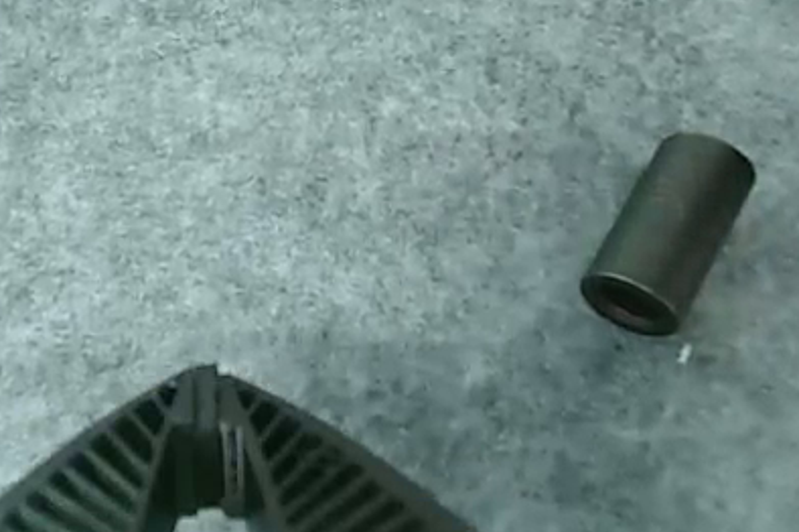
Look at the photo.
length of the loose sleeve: 3.7 cm
